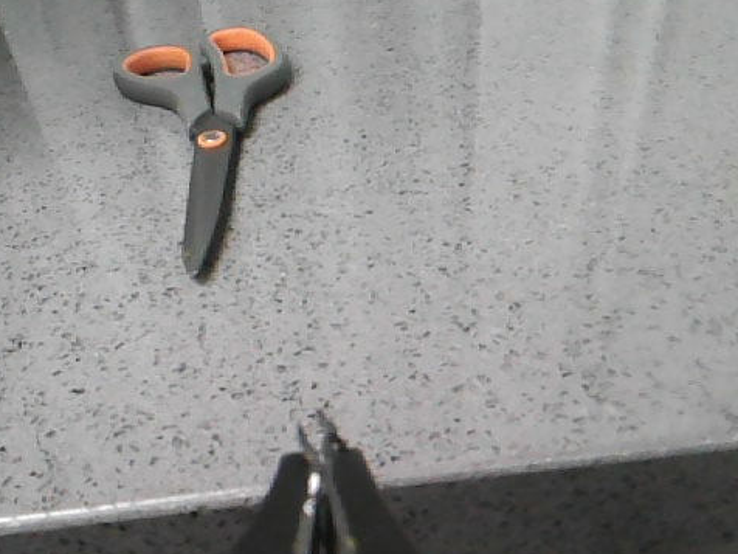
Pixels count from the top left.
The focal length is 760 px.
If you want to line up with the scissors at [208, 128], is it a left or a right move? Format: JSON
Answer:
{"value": "left"}
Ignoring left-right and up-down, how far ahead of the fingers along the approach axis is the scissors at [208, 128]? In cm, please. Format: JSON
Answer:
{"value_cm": 20.7}
